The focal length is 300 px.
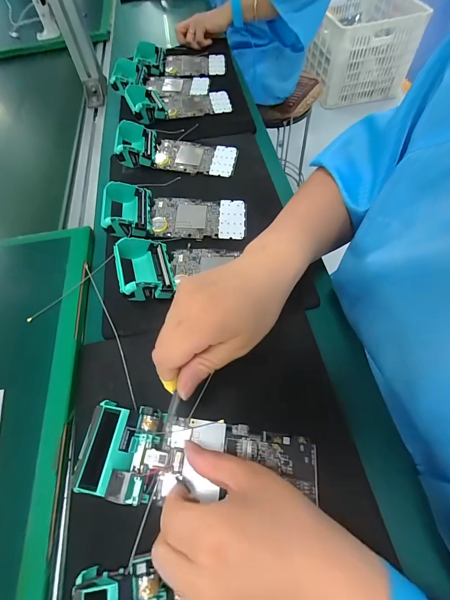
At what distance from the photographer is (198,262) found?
1.196 ft

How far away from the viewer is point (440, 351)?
0.673 ft

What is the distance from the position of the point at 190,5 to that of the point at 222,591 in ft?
4.204

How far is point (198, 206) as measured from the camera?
0.408 m

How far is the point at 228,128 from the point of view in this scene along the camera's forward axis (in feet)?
1.671

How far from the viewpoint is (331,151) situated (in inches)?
12.62

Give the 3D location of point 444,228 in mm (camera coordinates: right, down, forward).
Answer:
(140, -48, 202)

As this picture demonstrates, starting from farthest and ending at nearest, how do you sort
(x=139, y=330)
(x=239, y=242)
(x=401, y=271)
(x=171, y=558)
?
1. (x=239, y=242)
2. (x=139, y=330)
3. (x=401, y=271)
4. (x=171, y=558)

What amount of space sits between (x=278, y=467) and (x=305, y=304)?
167mm

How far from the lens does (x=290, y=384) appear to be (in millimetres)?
328

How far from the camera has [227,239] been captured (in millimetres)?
392

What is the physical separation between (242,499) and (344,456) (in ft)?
0.489

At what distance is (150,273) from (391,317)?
24.2 cm

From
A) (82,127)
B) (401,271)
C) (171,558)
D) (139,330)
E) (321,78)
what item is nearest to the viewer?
(171,558)

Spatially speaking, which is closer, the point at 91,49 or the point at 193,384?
the point at 193,384

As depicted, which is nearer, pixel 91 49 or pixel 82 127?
pixel 91 49

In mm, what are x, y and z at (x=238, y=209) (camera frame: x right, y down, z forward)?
(17, -129, 415)

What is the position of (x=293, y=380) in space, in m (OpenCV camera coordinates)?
(0.070, 0.082, 0.328)

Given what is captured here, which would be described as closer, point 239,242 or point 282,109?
point 239,242

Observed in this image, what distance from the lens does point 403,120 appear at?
0.237 meters

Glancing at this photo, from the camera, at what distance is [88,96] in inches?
22.19

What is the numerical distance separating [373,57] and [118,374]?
1811 millimetres

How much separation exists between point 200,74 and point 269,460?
69.6cm
